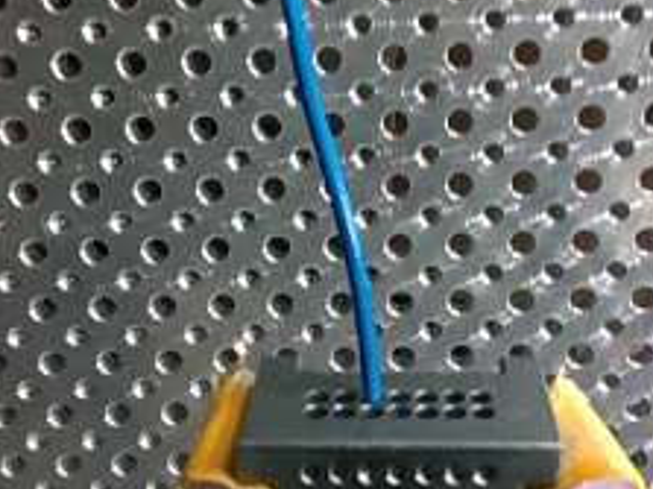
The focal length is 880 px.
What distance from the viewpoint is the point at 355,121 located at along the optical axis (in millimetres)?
276

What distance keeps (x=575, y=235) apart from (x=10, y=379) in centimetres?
19.9

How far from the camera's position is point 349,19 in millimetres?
268

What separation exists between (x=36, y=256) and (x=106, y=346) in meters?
0.04

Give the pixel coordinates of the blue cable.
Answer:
(329,144)

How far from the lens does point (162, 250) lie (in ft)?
0.98

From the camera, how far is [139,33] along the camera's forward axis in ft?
0.90

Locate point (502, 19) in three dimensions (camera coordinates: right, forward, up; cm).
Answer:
(5.3, 26.6, 6.8)

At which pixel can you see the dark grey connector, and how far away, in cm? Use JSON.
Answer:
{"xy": [402, 414], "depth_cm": 11.4}

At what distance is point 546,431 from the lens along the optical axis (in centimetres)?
10.8

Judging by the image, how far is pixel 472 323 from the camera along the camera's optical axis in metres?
0.29

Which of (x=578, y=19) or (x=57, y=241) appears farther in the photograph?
(x=57, y=241)

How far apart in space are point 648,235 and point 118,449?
7.78 inches

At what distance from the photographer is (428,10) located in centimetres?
26.5

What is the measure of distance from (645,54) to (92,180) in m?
0.18

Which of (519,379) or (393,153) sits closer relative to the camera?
(519,379)

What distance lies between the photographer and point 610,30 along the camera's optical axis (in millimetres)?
261

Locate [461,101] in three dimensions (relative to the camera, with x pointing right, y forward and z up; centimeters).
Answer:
(4.2, 27.1, 4.4)
